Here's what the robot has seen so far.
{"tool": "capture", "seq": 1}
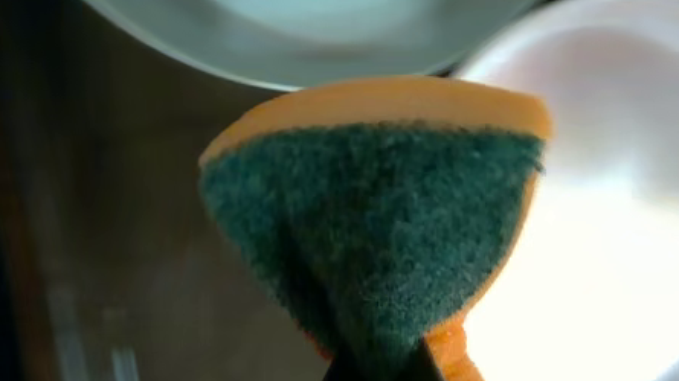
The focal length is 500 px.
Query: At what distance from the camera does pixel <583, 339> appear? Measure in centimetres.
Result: 19.4 cm
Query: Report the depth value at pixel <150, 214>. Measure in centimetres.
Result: 17.2 cm
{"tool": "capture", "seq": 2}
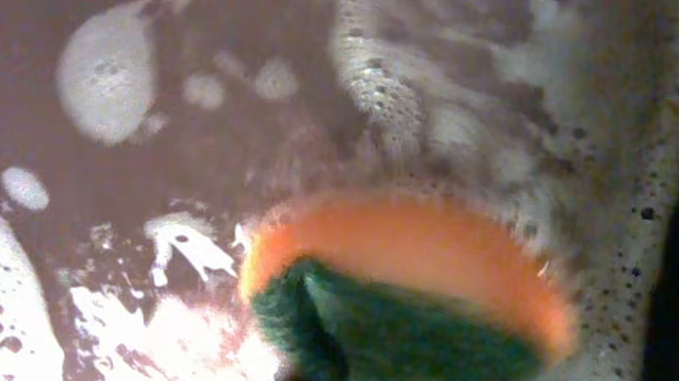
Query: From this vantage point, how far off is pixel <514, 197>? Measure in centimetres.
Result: 8.8 cm
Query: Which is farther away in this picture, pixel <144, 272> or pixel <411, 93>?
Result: Pixel <144, 272>
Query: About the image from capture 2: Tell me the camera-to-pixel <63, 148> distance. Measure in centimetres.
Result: 9.7 cm
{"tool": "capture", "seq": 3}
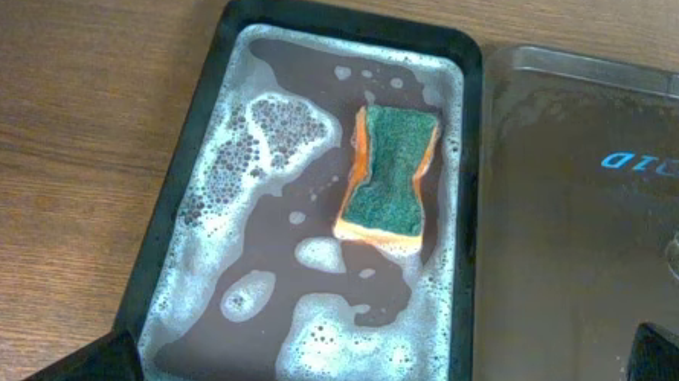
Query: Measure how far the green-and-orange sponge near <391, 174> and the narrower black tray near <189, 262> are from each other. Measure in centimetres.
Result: 13.4 cm
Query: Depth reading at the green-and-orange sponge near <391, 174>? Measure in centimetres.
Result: 32.1 cm
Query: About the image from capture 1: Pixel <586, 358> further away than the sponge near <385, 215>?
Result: Yes
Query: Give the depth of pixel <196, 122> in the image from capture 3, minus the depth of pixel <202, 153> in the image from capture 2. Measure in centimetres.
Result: 24.7 cm
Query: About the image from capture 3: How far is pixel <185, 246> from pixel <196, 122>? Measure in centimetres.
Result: 8.3 cm
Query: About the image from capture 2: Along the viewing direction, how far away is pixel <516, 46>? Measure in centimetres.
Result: 7.9 cm
